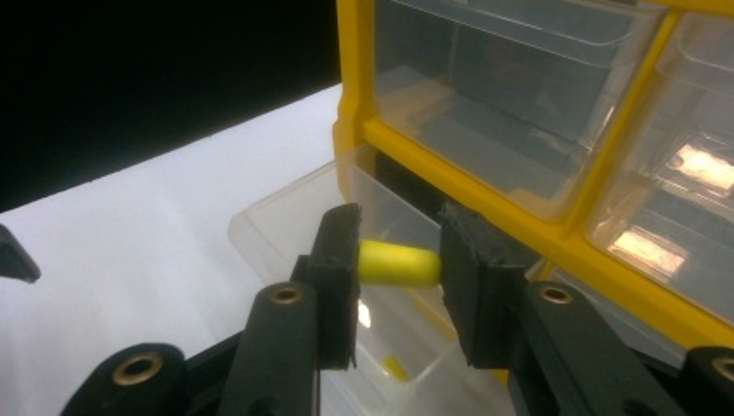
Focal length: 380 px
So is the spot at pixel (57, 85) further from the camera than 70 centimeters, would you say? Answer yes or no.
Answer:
no
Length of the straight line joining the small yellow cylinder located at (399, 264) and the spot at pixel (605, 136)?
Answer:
approximately 9.1 centimeters
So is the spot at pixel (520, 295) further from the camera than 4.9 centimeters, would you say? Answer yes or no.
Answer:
yes
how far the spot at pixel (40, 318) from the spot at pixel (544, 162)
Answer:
approximately 33.9 centimeters
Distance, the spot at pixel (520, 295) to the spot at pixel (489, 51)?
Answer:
approximately 11.1 centimeters
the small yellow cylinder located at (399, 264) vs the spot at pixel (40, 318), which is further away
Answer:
the spot at pixel (40, 318)
